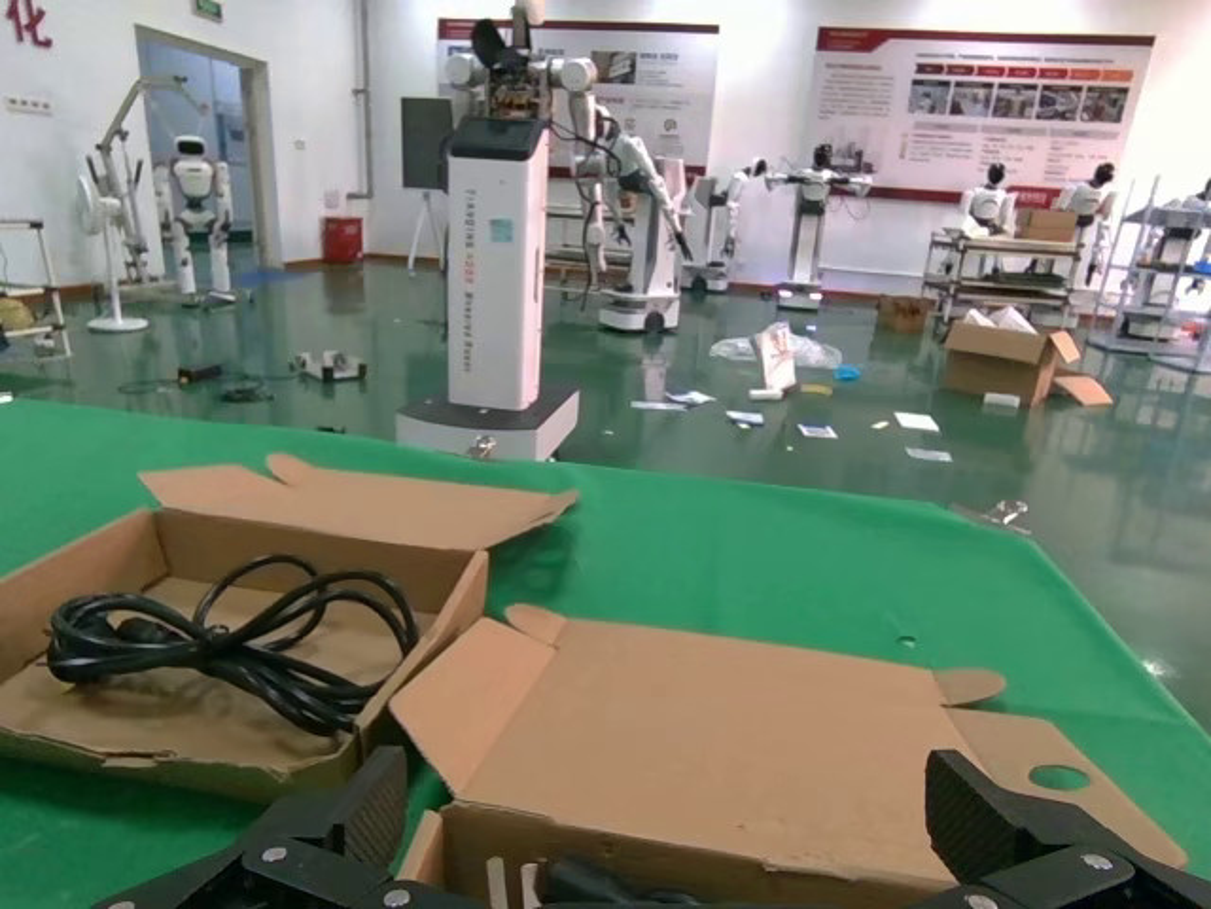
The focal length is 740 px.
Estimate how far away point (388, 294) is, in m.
6.389
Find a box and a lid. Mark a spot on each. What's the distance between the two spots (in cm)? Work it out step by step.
Box: pixel (175, 728), depth ≈ 38.9 cm
Lid: pixel (364, 506), depth ≈ 64.2 cm
Difference in the image plane ≈ 10.3 cm
Depth difference = 64.2 - 38.9 = 25.3 cm
Straight-line distance = √(difference in the image plane² + depth difference²) = √(10.3² + 25.3²) = 27.3 cm
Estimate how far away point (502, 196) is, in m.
2.474
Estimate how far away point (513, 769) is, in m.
0.317
